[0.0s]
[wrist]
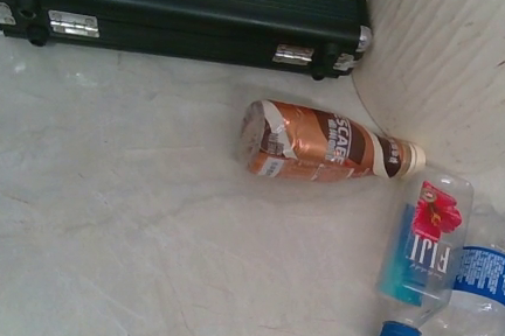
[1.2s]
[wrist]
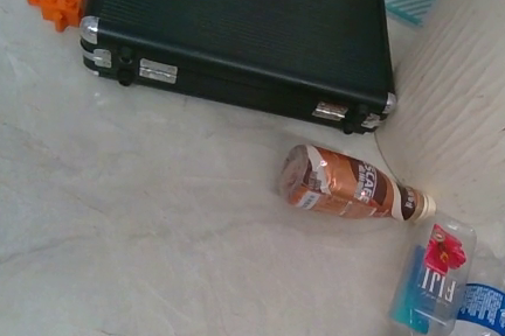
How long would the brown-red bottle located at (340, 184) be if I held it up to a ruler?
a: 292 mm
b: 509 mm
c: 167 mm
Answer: c
